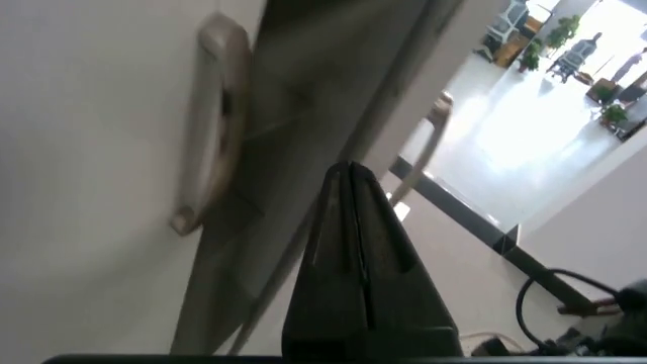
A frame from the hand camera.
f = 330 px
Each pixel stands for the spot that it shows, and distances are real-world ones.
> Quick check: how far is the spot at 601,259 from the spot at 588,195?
21.5 cm
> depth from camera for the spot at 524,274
129.3 cm
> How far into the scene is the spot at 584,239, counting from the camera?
111.0 cm
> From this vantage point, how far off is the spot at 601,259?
108.6 cm
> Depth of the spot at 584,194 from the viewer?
110.1 cm
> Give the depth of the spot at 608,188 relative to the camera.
106.3 cm
